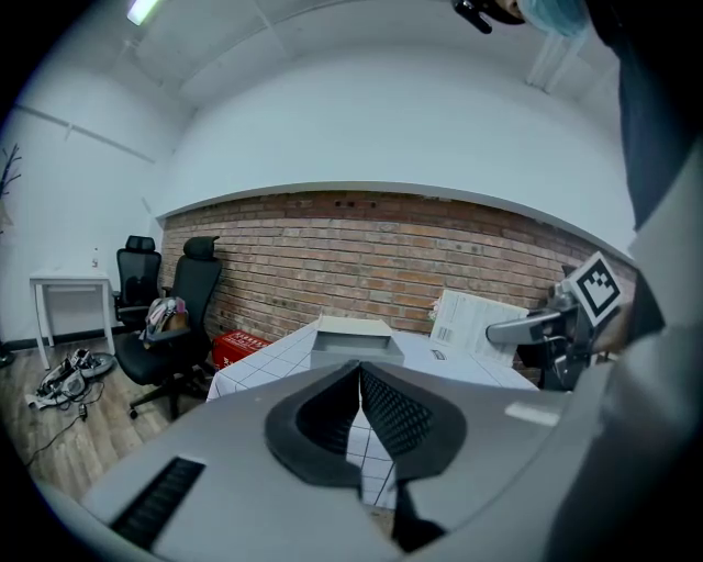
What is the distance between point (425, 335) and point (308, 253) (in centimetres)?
74.3

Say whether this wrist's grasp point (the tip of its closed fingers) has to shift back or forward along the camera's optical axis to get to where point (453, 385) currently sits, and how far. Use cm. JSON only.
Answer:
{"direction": "back", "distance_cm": 4.2}

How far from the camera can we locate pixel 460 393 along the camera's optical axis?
0.063 meters

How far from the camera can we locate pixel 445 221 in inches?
29.33

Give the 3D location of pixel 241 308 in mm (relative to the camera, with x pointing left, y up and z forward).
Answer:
(756, -198, 988)

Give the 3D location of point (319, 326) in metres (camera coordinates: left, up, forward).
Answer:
(0.105, -0.145, 0.497)

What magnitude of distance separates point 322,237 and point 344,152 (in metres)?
0.457

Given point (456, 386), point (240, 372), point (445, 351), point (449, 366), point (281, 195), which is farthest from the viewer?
point (281, 195)

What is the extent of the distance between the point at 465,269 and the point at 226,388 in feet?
3.220

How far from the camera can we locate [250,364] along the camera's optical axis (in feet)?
1.125

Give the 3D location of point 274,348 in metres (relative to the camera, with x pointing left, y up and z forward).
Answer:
(0.237, -0.207, 0.449)

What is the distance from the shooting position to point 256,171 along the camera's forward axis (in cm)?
81.8

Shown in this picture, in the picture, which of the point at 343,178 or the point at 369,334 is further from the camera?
the point at 343,178

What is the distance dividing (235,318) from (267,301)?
337mm

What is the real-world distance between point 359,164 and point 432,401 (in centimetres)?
86.7

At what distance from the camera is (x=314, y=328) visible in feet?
2.236

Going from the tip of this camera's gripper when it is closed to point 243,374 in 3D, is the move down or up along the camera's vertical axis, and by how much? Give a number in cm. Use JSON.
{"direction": "down", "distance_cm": 15.8}

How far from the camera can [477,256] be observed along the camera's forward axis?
71.2 cm

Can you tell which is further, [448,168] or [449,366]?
[448,168]

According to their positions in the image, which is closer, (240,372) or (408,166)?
(240,372)

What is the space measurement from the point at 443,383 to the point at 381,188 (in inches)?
33.03

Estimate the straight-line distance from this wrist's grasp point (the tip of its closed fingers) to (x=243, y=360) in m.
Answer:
0.404

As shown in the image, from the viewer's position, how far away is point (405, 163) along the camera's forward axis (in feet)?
2.106

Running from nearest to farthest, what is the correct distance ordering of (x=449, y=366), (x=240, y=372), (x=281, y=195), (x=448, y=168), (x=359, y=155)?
(x=240, y=372), (x=449, y=366), (x=448, y=168), (x=359, y=155), (x=281, y=195)

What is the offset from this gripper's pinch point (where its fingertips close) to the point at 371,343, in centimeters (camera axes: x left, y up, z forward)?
(-5.2, -15.2, 40.6)

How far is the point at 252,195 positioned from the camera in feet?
3.027

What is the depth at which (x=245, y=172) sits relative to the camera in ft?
2.751
